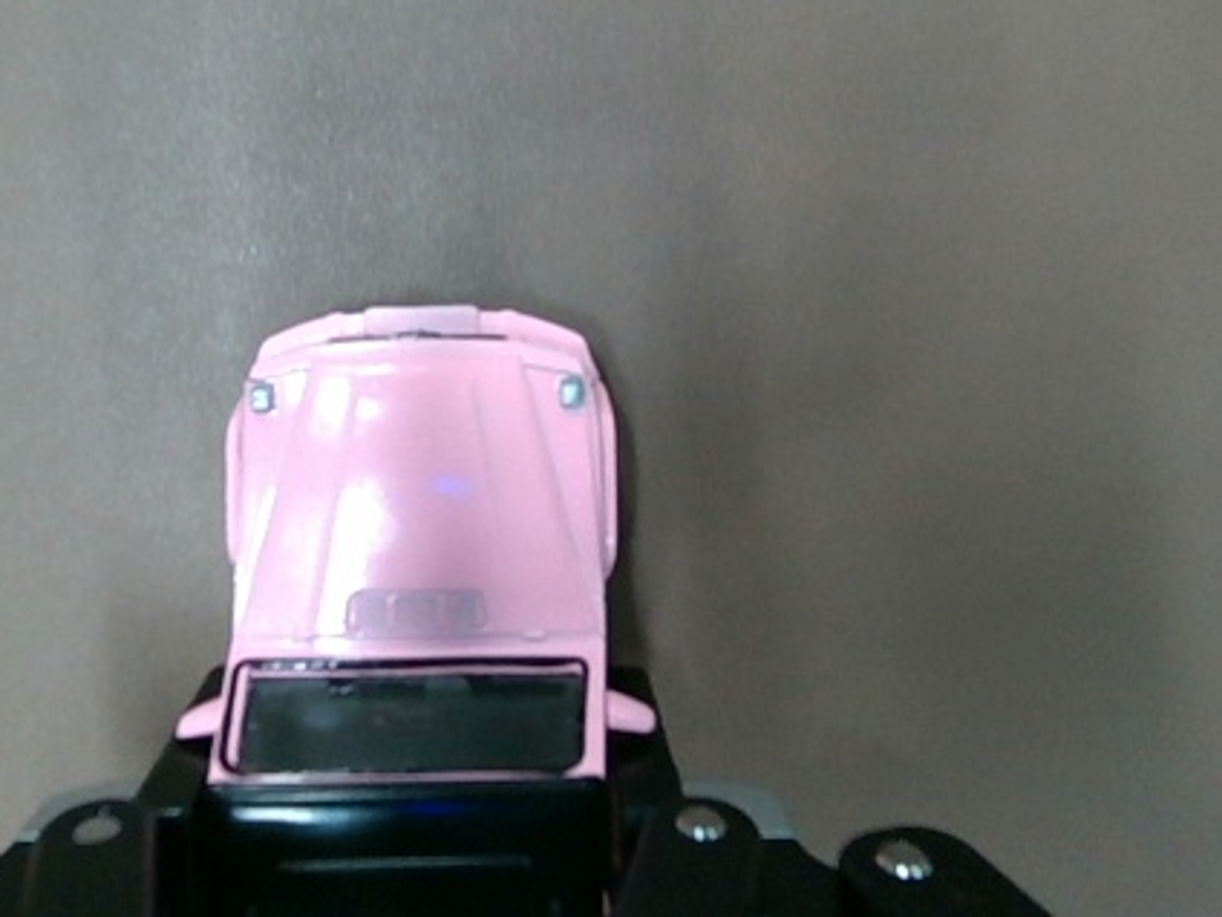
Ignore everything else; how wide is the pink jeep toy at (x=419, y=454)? 1.9 inches
